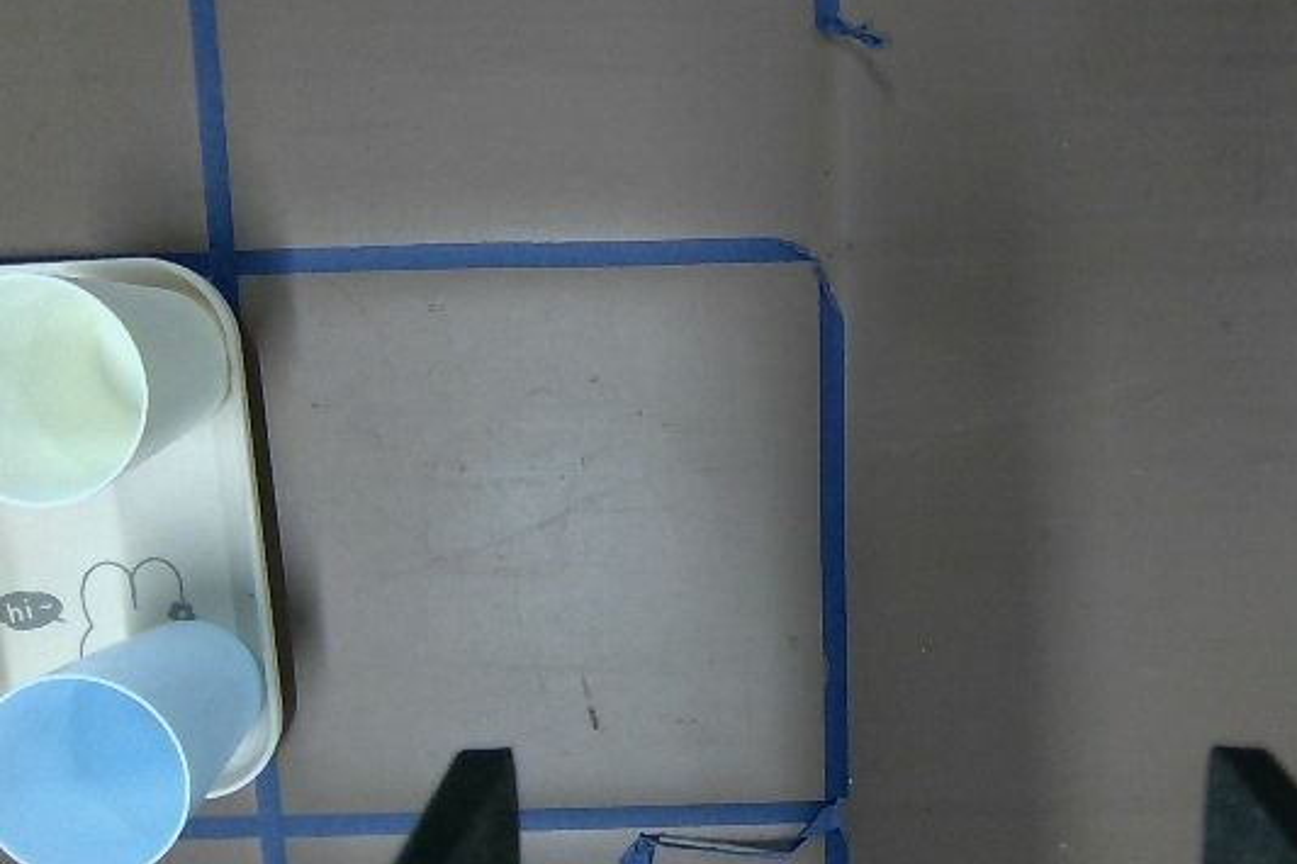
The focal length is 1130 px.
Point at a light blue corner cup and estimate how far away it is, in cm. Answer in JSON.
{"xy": [115, 743], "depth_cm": 44.8}
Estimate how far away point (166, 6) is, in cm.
43.4
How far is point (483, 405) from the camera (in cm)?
45.8
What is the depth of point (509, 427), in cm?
45.9
